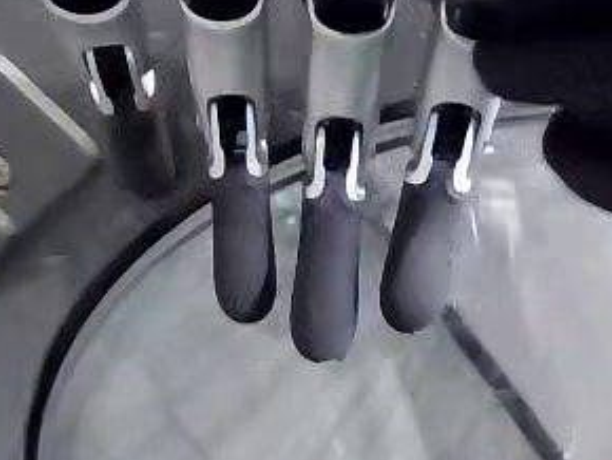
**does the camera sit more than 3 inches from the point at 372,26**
yep

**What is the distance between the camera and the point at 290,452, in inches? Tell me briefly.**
The point at 290,452 appears at a camera distance of 6.0 inches.

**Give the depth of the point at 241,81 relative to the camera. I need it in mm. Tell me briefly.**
The point at 241,81 lies at roughly 127 millimetres from the camera.

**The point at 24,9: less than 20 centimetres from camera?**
yep

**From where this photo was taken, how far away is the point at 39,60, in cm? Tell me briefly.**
The range from the camera to the point at 39,60 is 15.9 centimetres.

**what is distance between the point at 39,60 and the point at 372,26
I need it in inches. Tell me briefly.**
The point at 39,60 and the point at 372,26 are 3.5 inches apart.

